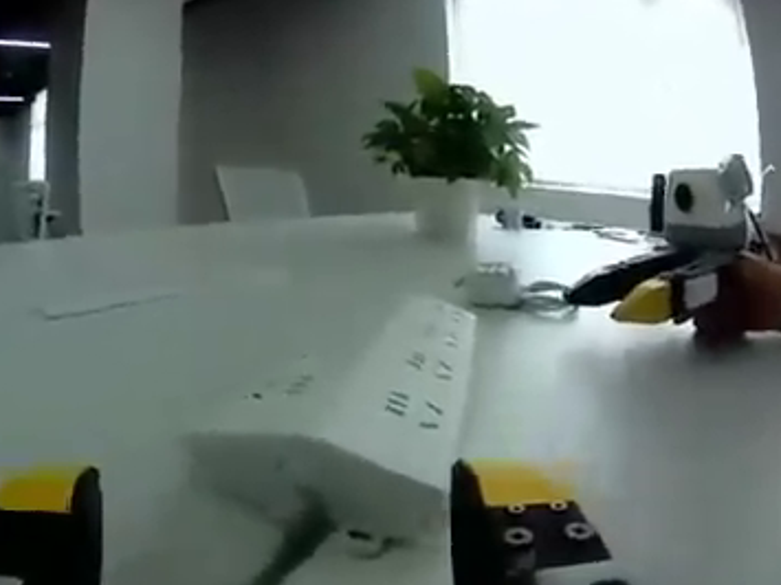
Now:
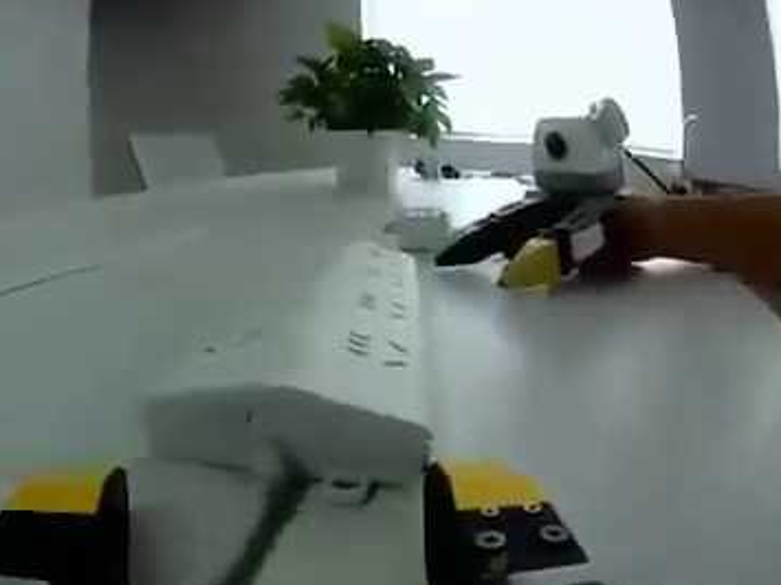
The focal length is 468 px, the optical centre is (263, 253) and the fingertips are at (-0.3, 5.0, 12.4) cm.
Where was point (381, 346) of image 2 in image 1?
[419, 407]
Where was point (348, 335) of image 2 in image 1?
[389, 393]
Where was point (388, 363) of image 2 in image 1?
[422, 425]
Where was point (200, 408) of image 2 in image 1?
[235, 451]
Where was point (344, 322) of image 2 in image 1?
[388, 379]
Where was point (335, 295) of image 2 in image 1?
[386, 351]
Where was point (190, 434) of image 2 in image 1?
[222, 475]
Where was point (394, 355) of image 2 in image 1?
[430, 416]
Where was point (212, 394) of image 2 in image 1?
[247, 439]
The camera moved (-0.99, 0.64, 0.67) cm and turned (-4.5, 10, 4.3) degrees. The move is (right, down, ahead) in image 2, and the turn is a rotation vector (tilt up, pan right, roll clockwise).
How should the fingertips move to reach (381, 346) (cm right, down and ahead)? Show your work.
Same point in image 1: (419, 407)
Lens distortion: too large to triangulate
Depth by eye ~ 15.8 cm
Right of the camera ~ 4.2 cm
Down from the camera ~ 3.3 cm
Offset = (right, down, depth) - fingertips = (4.2, 3.3, 15.8) - (-0.3, 5.0, 12.4) = (4.5, -1.7, 3.4) cm
Between the fingers? no
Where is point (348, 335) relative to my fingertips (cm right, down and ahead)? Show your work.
Same point in image 1: (389, 393)
Lens distortion: too large to triangulate
Depth by eye ~ 16.0 cm
Right of the camera = (x - centre x) * depth / focal length = (348 - 263) * 16.0 / 468 = 2.9 cm
Down from the camera = (y - centre y) * depth / focal length = (335 - 253) * 16.0 / 468 = 2.8 cm
Offset = (right, down, depth) - fingertips = (2.9, 2.8, 16.0) - (-0.3, 5.0, 12.4) = (3.2, -2.2, 3.6) cm
Between the fingers? no
